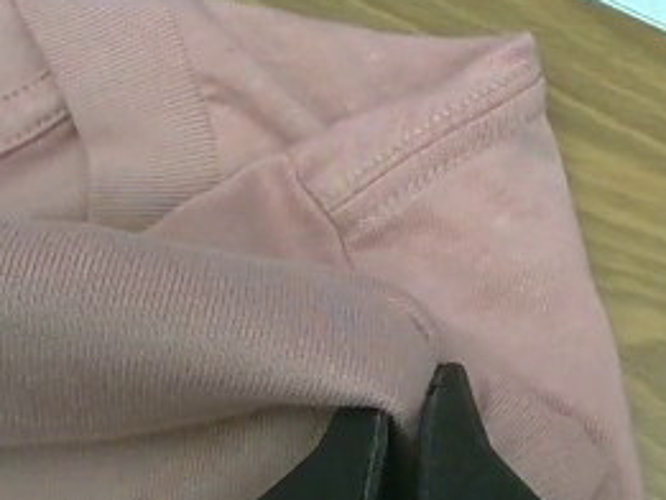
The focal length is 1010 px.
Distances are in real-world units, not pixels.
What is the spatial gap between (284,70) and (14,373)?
7.1 centimetres

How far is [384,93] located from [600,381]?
0.214 ft

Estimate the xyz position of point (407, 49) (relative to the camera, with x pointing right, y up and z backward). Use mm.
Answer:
(14, 37, -186)

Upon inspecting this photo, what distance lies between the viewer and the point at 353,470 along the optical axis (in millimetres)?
104

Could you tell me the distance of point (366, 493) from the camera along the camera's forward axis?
9.6 cm

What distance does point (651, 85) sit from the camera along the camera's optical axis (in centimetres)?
19.4

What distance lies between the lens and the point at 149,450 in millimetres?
169

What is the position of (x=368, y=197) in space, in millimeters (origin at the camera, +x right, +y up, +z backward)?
(7, 9, -174)

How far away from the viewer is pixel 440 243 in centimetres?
17.5

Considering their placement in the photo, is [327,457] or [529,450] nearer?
[327,457]

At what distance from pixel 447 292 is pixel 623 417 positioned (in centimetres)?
3.8

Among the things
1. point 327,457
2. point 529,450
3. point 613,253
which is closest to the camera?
point 327,457

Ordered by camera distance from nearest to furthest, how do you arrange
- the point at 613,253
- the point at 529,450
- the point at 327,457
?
the point at 327,457
the point at 529,450
the point at 613,253

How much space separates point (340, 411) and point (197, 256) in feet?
0.123

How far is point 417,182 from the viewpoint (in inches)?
6.91

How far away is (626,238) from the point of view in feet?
0.614

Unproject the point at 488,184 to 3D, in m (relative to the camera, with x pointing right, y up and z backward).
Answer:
(0.028, 0.012, -0.177)

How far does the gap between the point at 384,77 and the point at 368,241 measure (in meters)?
0.032

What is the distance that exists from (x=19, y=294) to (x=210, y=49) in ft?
0.193

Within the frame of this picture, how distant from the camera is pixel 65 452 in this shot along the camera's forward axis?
17.1 cm

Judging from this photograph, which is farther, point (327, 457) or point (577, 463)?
point (577, 463)

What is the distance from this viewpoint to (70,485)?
17.0 cm

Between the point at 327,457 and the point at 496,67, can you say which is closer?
the point at 327,457
